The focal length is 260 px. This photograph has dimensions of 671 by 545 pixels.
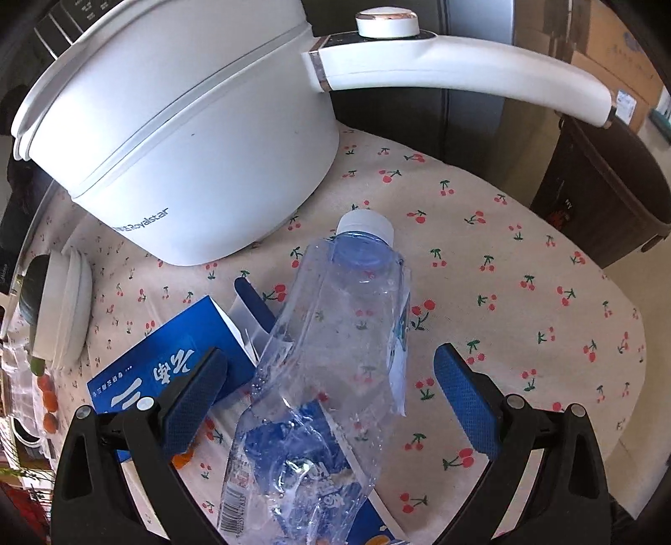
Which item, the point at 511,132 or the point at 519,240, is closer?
the point at 519,240

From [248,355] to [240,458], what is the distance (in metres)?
0.052

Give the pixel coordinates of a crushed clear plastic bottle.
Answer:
(336,356)

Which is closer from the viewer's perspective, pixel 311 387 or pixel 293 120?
pixel 311 387

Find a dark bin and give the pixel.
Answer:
(604, 201)

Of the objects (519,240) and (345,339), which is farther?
(519,240)

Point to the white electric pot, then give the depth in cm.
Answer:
(189, 159), 10.1 cm

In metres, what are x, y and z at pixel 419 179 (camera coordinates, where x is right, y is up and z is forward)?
(0.064, 0.070, 0.168)

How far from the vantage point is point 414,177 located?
6.67 inches

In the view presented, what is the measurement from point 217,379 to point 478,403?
101 millimetres

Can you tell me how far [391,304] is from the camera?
0.351ft

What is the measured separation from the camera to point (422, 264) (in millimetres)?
146

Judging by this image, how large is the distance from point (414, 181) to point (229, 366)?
164mm

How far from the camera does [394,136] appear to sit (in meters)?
0.334

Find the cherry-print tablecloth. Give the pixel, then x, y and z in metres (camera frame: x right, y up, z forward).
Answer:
[524,260], at (0.122, 0.010, 0.128)

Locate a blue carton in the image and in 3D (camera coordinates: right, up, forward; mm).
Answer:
[168,365], at (-83, -45, 108)

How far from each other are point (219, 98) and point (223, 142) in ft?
0.078

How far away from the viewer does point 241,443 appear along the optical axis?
3.16 inches

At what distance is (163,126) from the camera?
0.263 ft

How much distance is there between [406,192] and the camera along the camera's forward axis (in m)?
0.167

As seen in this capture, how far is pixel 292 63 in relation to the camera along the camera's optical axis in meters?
0.101

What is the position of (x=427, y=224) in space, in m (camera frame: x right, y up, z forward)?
(0.062, 0.034, 0.155)
